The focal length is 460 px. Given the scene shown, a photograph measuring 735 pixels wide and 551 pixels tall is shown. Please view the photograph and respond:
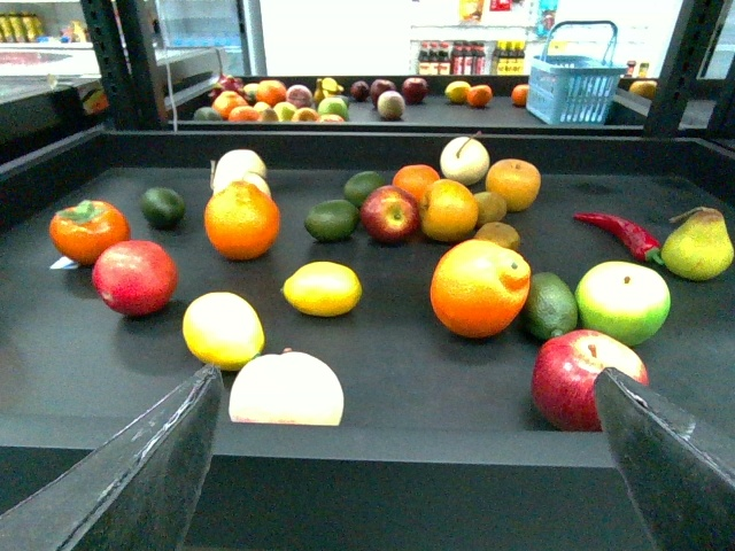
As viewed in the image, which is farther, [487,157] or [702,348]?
[487,157]

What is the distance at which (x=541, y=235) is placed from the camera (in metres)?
0.688

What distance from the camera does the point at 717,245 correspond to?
54.4cm

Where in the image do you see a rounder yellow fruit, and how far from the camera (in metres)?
[222,331], 0.416 metres

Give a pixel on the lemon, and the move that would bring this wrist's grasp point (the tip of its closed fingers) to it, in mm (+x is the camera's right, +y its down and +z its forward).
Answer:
[322,289], offset (-56, -13, 385)

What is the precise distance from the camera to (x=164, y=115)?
1.037m

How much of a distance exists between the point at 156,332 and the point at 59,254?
27.7cm

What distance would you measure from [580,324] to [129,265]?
470 millimetres

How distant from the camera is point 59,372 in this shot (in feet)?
1.415

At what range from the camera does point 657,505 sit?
0.267ft

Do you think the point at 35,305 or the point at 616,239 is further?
the point at 616,239

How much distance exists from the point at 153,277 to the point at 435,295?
0.297 m

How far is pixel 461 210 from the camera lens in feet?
2.091

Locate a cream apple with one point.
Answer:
(285, 389)

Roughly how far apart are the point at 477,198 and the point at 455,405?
39.2cm

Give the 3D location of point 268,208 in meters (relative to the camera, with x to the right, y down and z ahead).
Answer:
(-0.133, -0.097, 0.610)

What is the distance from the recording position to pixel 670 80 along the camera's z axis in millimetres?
894

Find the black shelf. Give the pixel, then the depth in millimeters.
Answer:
(379, 367), 434 millimeters

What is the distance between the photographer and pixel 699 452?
0.234 ft

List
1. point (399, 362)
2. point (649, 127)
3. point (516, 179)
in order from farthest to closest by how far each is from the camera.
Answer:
1. point (649, 127)
2. point (516, 179)
3. point (399, 362)

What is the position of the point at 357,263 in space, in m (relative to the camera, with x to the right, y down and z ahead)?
(-0.013, -0.024, 0.614)
